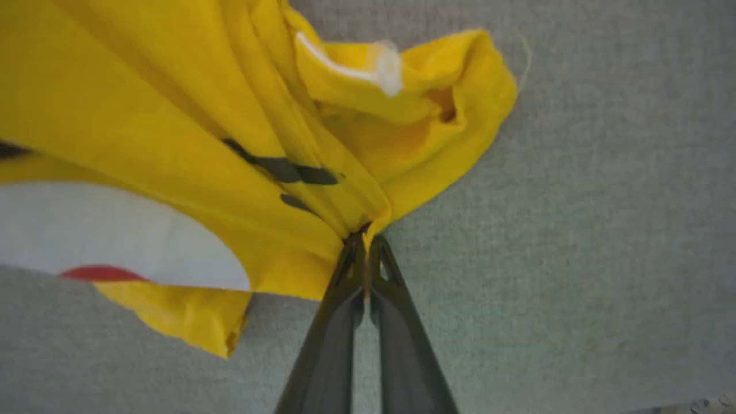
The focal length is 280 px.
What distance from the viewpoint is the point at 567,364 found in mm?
111

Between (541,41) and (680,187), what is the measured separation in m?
0.073

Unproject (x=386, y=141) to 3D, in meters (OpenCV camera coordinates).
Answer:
(0.007, -0.020, 0.090)

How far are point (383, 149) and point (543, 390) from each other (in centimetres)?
11.8

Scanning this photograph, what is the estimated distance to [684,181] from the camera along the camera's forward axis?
9.6 centimetres

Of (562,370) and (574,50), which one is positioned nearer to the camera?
(574,50)

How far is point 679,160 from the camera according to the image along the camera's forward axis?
0.310 feet

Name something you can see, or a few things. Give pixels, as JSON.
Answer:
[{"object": "garment", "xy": [172, 149]}]

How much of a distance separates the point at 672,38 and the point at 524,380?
0.134 m

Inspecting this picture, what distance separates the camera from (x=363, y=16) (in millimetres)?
90

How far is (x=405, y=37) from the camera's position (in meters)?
0.091

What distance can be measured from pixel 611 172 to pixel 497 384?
0.092 metres

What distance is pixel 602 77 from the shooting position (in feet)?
0.300

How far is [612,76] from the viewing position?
0.298 feet

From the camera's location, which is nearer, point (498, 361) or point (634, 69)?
point (634, 69)

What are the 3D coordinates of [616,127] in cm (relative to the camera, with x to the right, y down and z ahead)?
(8.5, -2.7, 9.4)

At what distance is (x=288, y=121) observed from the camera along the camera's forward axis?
0.268 ft

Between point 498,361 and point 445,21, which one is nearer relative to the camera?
point 445,21
